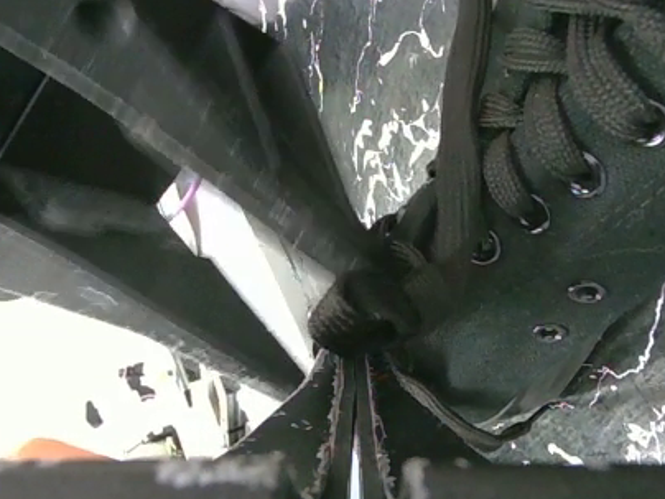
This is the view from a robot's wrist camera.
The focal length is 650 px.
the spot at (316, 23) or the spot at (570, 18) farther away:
The spot at (316, 23).
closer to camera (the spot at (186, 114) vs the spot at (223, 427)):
The spot at (186, 114).
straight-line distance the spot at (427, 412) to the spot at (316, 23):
27.8 cm.
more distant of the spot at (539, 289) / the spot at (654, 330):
The spot at (654, 330).
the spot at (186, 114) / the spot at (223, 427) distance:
99.9 cm.
